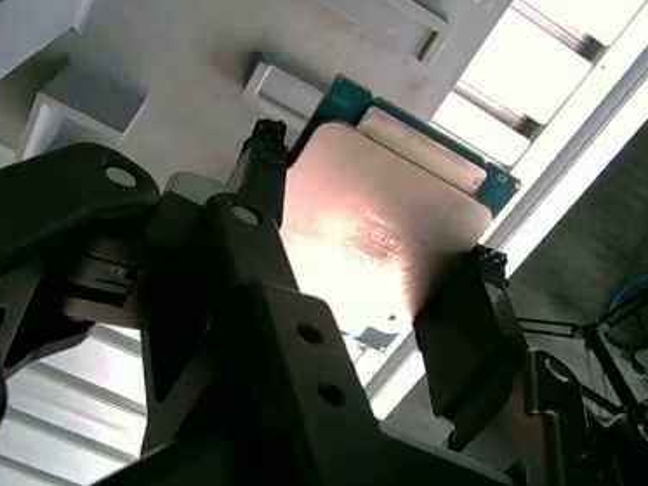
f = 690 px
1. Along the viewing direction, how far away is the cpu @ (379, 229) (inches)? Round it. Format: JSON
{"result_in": 6}
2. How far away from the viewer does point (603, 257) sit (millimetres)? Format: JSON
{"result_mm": 1319}
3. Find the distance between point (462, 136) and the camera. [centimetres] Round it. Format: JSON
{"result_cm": 31}
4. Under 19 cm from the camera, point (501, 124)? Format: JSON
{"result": false}
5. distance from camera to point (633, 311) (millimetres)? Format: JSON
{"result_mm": 1239}
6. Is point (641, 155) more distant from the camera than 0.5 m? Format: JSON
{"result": true}
